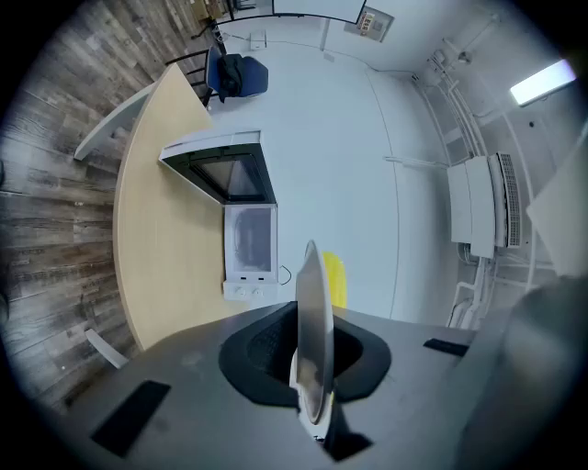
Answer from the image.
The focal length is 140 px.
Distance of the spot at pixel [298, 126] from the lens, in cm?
104 cm
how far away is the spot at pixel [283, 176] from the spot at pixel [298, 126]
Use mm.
509 mm
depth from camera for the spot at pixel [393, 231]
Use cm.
110 cm
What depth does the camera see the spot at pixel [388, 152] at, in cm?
108 cm
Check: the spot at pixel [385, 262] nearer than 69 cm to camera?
no
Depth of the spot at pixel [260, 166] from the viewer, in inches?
11 in
